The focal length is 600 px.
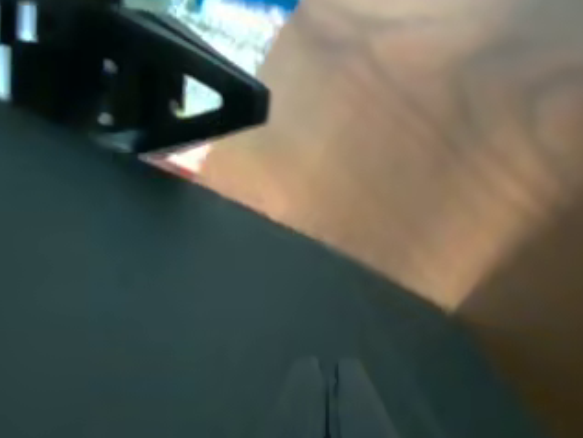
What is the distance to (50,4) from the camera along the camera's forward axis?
0.229 metres

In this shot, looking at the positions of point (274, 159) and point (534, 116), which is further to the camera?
point (274, 159)

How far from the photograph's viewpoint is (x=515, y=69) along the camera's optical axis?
1.153ft

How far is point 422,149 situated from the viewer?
0.405m

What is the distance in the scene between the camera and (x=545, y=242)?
0.277 m

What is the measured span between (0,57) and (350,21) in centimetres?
47.0

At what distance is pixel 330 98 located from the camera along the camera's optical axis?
1.945 feet

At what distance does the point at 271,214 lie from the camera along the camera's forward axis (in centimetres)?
59.5

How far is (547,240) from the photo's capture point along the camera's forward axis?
0.277m

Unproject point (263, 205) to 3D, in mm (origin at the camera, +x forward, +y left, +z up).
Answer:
(626, 28, 15)

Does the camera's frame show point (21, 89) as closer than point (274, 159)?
Yes

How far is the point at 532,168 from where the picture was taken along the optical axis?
0.304 metres

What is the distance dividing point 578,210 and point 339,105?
0.327m

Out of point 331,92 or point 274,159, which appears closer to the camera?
point 331,92

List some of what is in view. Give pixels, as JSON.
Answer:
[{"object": "lid", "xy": [11, 319]}]

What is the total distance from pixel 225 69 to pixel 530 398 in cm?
18.4

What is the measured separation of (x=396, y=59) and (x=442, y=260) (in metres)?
0.228

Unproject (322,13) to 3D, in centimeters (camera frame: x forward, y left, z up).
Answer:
(73.8, -4.0, 25.9)
